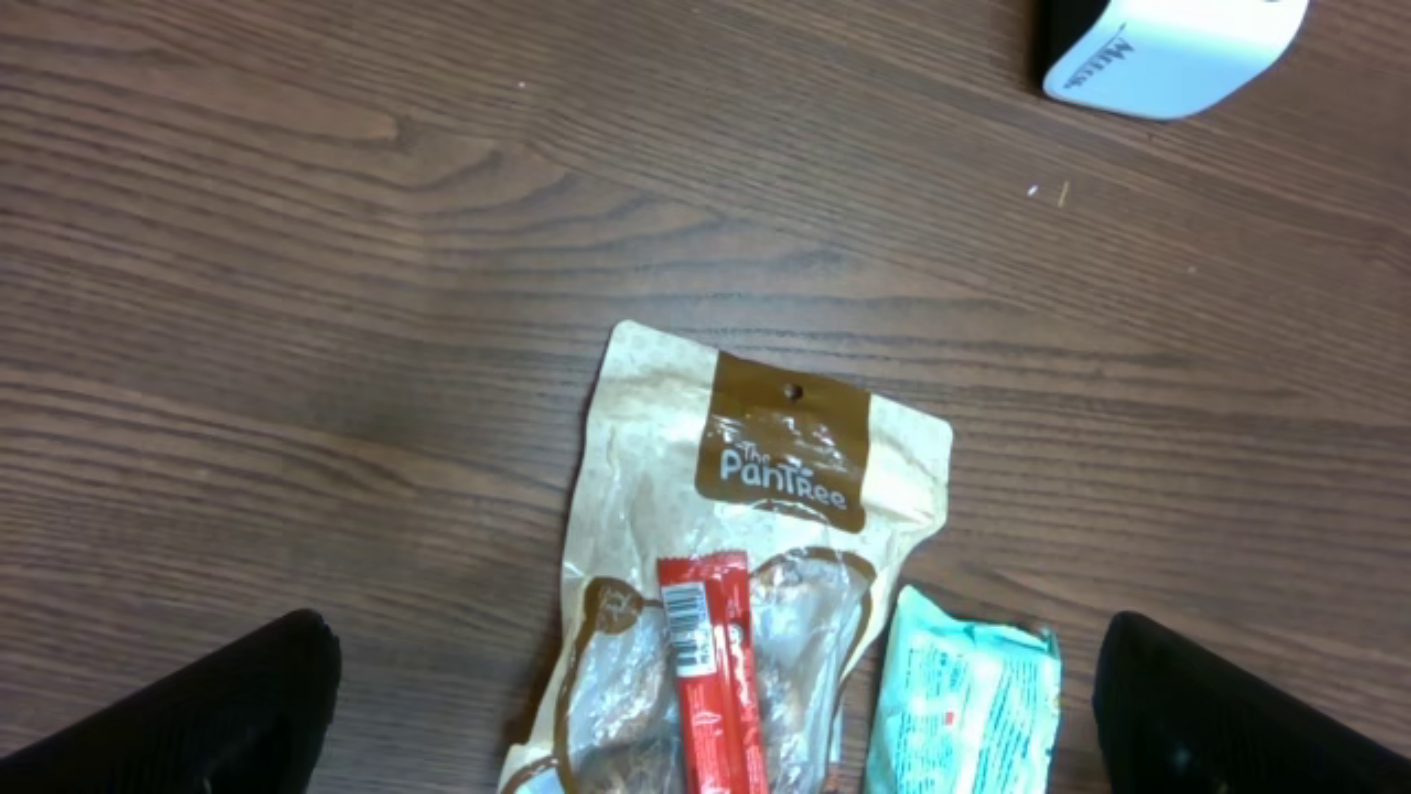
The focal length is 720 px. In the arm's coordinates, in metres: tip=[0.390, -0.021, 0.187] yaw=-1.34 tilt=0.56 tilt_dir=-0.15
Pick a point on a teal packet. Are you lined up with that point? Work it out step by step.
Teal packet: pixel (973, 673)
Going straight down, the gripper lands at: (596, 517)
Error right in the image ≈ 0.028 m
Error up in the image ≈ 0.001 m
Image right, in the arm's axes = (cos(yaw), sin(yaw)) = (cos(-1.34), sin(-1.34)) = (0.229, -0.973)
Image up, in the arm's axes = (-sin(yaw), cos(yaw)) = (0.973, 0.229)
Move = error right × image right + error up × image up = 0.028 × (0.229, -0.973) + 0.001 × (0.973, 0.229) = (0.007, -0.027) m
Target = tip + move = (0.390, -0.021) + (0.007, -0.027) = (0.397, -0.048) m
Distance to move = √(0.007² + (-0.027)²) = 0.028 m
Lined up (within 0.02 m)? 0.028 ≥ 0.02, so no
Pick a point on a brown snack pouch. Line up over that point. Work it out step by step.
Brown snack pouch: pixel (752, 459)
Going straight down, the gripper lands at: (596, 517)
Error right in the image ≈ 0.058 m
Error up in the image ≈ 0.022 m
Image right, in the arm's axes = (cos(yaw), sin(yaw)) = (cos(-1.34), sin(-1.34)) = (0.229, -0.973)
Image up, in the arm's axes = (-sin(yaw), cos(yaw)) = (0.973, 0.229)
Move = error right × image right + error up × image up = 0.058 × (0.229, -0.973) + 0.022 × (0.973, 0.229) = (0.035, -0.051) m
Target = tip + move = (0.390, -0.021) + (0.035, -0.051) = (0.425, -0.072) m
Distance to move = √(0.035² + (-0.051)²) = 0.062 m
Already lined up (within 0.02 m)? 0.062 ≥ 0.02, so no
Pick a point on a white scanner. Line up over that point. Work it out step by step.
White scanner: pixel (1158, 56)
Going straight down, the gripper lands at: (596, 517)
Error right in the image ≈ 0.228 m
Error up in the image ≈ 0.194 m
Image right, in the arm's axes = (cos(yaw), sin(yaw)) = (cos(-1.34), sin(-1.34)) = (0.229, -0.973)
Image up, in the arm's axes = (-sin(yaw), cos(yaw)) = (0.973, 0.229)
Move = error right × image right + error up × image up = 0.228 × (0.229, -0.973) + 0.194 × (0.973, 0.229) = (0.241, -0.177) m
Target = tip + move = (0.390, -0.021) + (0.241, -0.177) = (0.631, -0.198) m
Distance to move = √(0.241² + (-0.177)²) = 0.299 m
Already lined up (within 0.02 m)? 0.299 ≥ 0.02, so no
